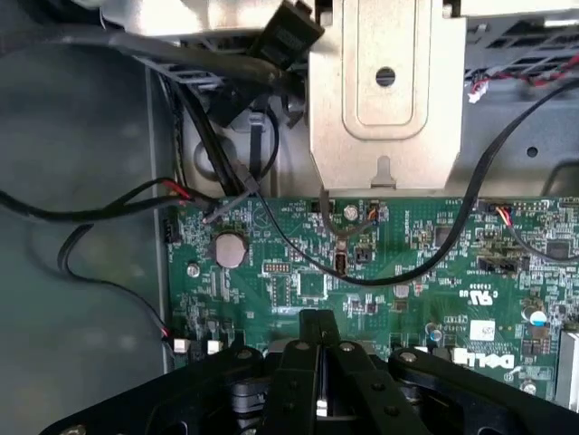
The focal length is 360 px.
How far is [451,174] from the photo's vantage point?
204mm

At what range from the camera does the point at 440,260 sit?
18.5cm

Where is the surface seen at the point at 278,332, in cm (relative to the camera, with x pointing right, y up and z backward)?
(-0.7, -6.7, -21.6)

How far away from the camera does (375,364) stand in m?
0.105

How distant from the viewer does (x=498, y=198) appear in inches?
7.46

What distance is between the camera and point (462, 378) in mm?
91

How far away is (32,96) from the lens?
5.02 inches

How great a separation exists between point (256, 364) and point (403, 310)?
128 millimetres

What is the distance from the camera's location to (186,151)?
226 mm

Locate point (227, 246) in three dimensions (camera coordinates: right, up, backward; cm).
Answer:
(-3.6, -1.5, -20.8)

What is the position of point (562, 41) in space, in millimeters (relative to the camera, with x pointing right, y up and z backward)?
(103, 68, -133)

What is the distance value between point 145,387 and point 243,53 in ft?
0.400

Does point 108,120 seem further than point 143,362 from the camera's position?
No

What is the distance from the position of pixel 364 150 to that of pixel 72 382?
0.480ft

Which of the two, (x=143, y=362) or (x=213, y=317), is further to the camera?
(x=213, y=317)

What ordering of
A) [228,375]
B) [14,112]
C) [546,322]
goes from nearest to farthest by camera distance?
[228,375], [14,112], [546,322]

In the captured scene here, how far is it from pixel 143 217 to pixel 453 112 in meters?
0.160

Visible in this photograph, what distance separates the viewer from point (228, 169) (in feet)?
0.705

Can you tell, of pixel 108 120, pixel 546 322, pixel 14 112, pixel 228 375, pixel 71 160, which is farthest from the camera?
pixel 546 322

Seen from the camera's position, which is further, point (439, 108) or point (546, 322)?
point (546, 322)

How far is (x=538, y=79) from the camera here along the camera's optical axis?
18.4 centimetres

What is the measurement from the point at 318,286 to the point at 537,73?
0.158 meters
